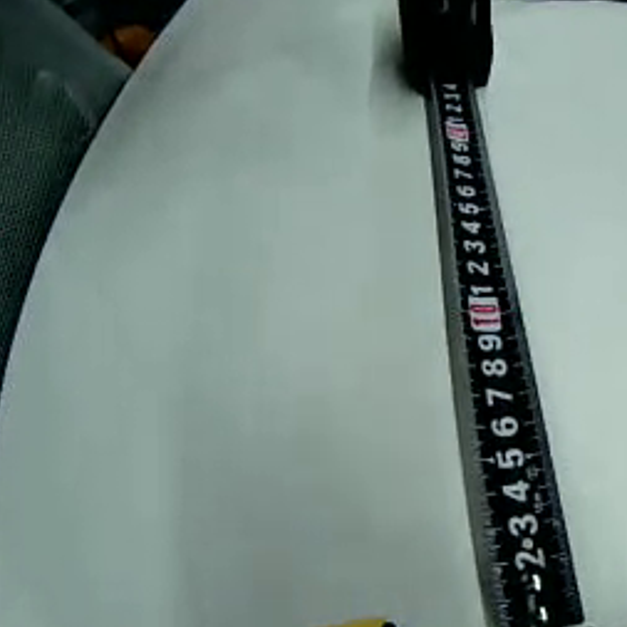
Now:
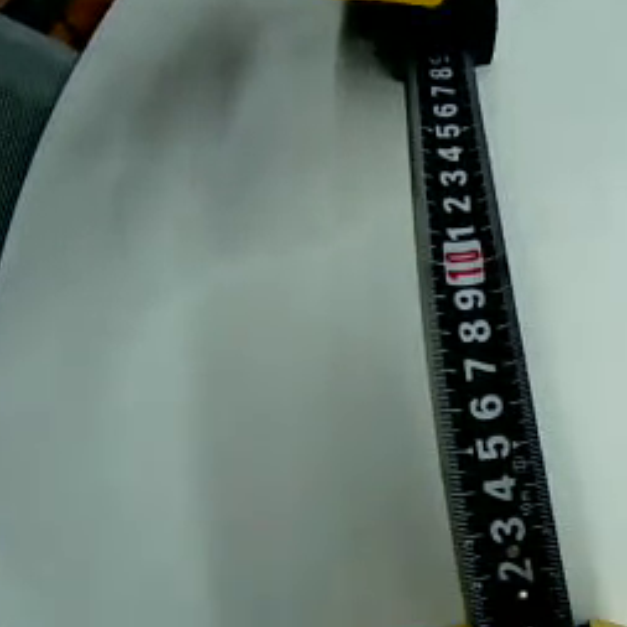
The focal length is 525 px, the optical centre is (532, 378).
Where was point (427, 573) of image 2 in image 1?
[427, 396]
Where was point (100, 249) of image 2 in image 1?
[162, 191]
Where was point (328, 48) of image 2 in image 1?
[362, 67]
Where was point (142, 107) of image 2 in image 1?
[201, 98]
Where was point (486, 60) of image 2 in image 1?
[484, 84]
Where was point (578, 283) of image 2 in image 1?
[546, 212]
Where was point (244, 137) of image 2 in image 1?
[295, 120]
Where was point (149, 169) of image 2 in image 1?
[211, 139]
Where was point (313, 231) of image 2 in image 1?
[352, 178]
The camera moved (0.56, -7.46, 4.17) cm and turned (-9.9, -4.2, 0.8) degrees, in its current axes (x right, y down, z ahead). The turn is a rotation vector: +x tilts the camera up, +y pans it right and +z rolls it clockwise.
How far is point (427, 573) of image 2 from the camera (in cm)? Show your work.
Match in image 1: (427, 396)
Lens distortion: too large to triangulate
Depth by eye: about 13.0 cm
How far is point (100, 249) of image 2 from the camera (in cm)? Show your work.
Match in image 1: (162, 191)
Lens distortion: too large to triangulate
Depth by eye: about 16.2 cm
